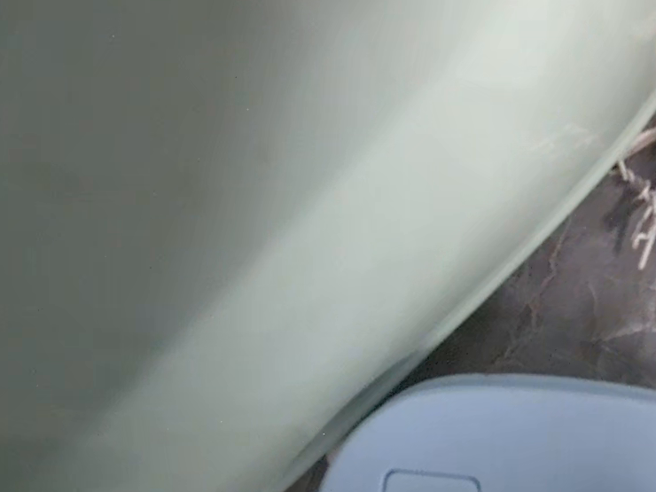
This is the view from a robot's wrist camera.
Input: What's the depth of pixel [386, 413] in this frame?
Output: approximately 10.5 centimeters
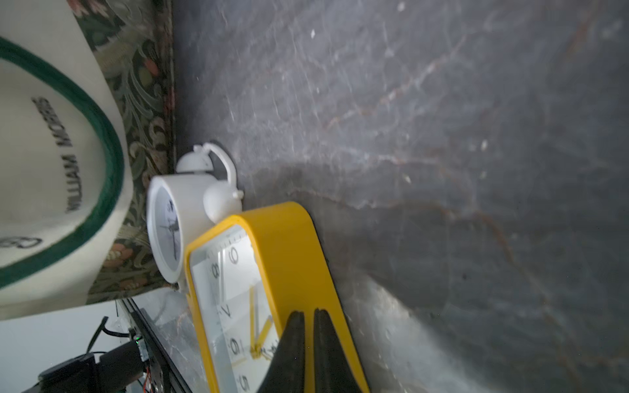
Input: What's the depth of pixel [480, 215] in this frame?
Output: approximately 8.0 centimeters
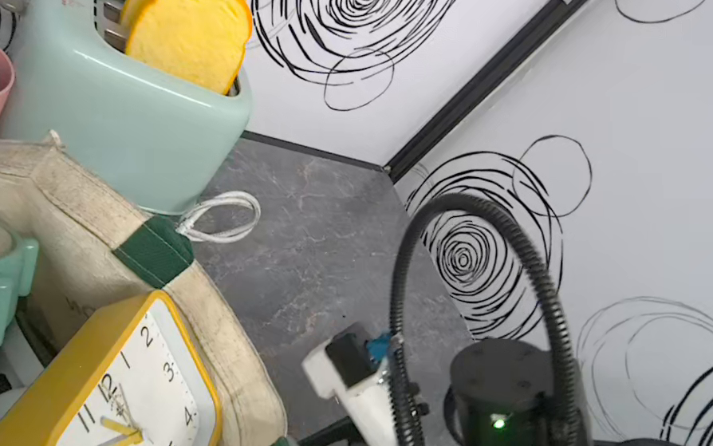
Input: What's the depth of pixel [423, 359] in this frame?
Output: approximately 76.9 centimeters
